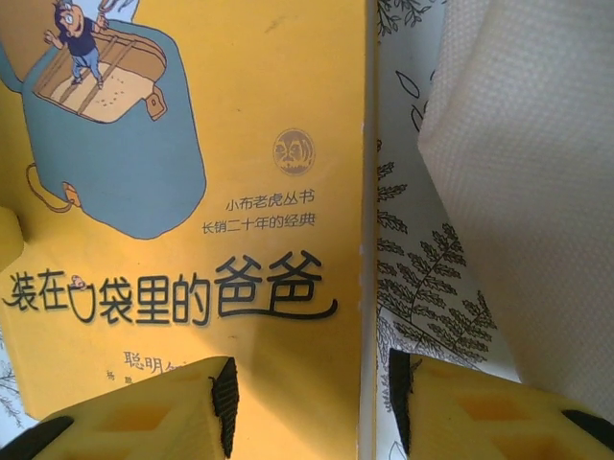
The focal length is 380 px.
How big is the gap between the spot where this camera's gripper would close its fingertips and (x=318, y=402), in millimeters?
8

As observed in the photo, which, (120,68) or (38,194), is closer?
(120,68)

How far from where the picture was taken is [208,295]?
0.323 ft

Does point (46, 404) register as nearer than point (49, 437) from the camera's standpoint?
No

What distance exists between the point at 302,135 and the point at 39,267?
103 mm

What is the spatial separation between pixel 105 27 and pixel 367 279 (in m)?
0.09

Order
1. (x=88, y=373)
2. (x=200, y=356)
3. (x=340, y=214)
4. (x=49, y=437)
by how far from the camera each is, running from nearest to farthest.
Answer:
(x=49, y=437), (x=340, y=214), (x=200, y=356), (x=88, y=373)

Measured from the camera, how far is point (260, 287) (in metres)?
0.09

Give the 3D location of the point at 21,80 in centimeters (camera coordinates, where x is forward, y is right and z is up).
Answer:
(10.5, -8.2, 4.3)

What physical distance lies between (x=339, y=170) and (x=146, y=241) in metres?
0.06

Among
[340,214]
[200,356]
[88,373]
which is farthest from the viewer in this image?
[88,373]

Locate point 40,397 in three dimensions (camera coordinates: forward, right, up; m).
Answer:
(0.142, -0.103, -0.064)

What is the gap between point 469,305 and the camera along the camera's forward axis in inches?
3.76

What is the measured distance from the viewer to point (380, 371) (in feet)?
0.36

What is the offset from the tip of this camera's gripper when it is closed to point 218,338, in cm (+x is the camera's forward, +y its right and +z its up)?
(0.7, -2.6, 0.6)

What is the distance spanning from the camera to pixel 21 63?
0.341 ft

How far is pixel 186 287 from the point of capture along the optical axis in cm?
10.1

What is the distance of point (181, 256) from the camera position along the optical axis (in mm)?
99

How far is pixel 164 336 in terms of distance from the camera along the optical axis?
108 mm

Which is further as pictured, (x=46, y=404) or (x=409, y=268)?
(x=46, y=404)

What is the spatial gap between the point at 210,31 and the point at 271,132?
0.087ft

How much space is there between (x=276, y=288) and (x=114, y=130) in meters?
0.06

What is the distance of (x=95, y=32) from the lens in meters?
0.09

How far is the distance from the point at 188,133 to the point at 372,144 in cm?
4.4

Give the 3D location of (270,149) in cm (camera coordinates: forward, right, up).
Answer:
(8.4, -0.9, 1.8)

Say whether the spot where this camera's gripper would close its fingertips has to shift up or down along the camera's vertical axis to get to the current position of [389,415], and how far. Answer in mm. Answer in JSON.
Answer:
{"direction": "down", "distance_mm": 20}

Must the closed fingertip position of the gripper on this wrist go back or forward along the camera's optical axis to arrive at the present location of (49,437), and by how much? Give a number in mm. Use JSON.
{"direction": "back", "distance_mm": 36}
